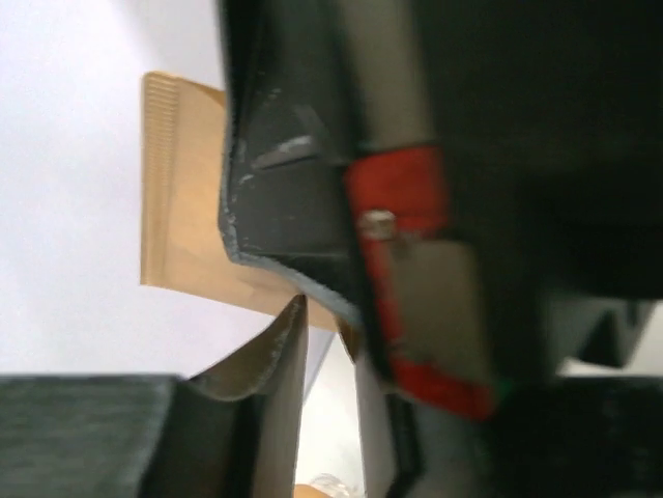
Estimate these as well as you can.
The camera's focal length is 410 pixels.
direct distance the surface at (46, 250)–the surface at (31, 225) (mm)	36
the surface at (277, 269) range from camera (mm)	96
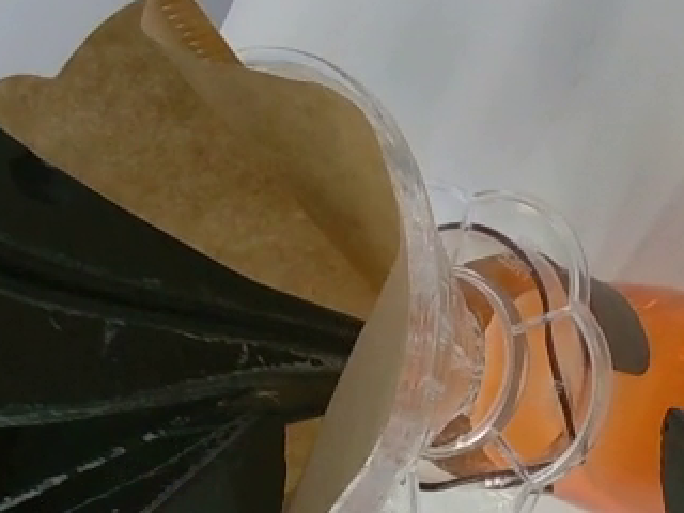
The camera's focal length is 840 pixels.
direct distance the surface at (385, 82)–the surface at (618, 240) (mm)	182
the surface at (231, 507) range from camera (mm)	120
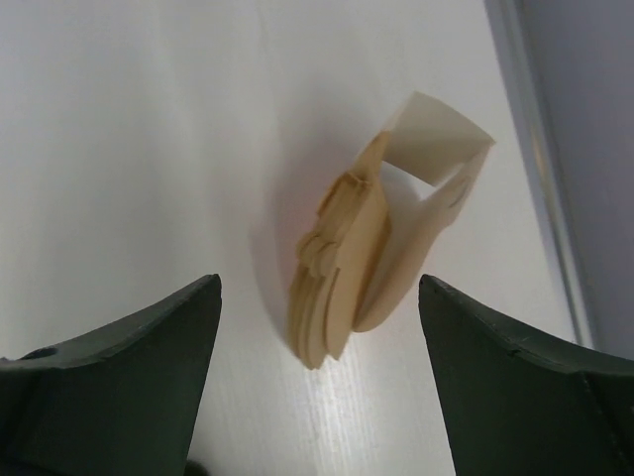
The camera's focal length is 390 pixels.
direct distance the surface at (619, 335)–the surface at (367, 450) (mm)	287
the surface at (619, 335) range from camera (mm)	388
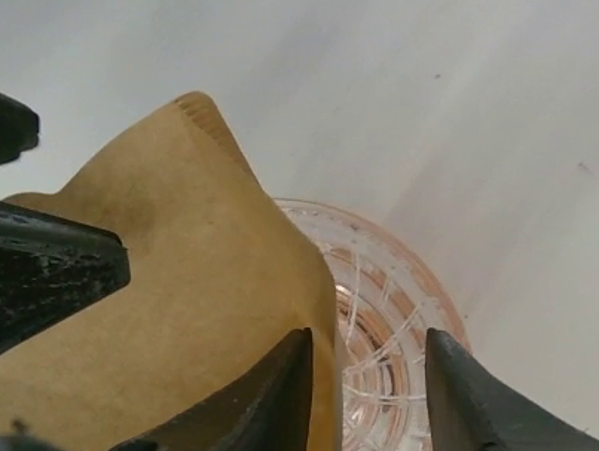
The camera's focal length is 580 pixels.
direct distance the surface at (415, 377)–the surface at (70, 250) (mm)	256
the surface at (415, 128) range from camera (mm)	361
